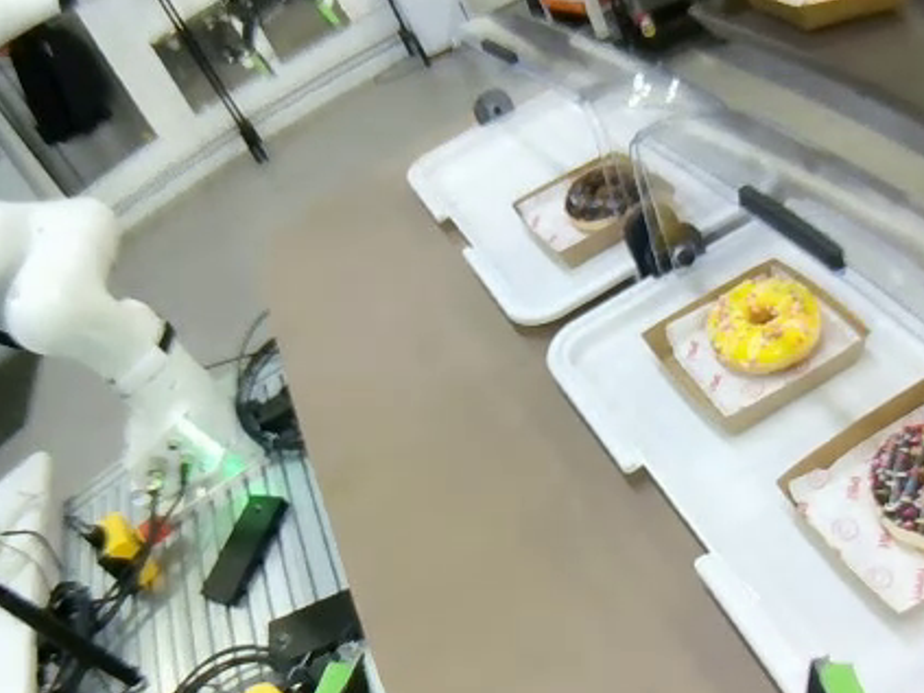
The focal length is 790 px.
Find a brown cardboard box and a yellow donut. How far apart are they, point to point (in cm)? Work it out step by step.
Brown cardboard box: pixel (654, 337), depth ≈ 65.7 cm
Yellow donut: pixel (765, 322), depth ≈ 62.5 cm
Difference in the image plane ≈ 8.9 cm
Depth difference = 65.7 - 62.5 = 3.2 cm
Straight-line distance = √(difference in the image plane² + depth difference²) = √(8.9² + 3.2²) = 9.5 cm
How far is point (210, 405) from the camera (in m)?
1.026
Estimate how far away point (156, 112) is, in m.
3.587
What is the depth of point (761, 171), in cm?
47.9
